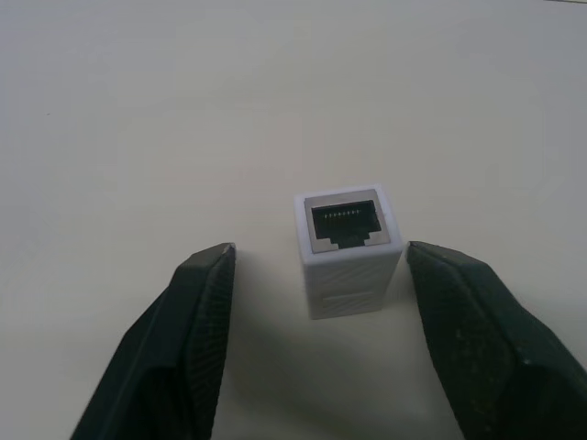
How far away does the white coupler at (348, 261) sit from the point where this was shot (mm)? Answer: 81 millimeters
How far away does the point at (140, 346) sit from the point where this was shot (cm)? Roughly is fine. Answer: 6 centimeters
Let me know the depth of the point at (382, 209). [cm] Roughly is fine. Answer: 8 centimeters
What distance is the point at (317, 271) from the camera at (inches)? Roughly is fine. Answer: 3 inches
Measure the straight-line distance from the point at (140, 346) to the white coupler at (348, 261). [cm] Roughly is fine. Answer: 4 centimeters
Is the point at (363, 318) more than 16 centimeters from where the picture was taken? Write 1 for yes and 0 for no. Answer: 0
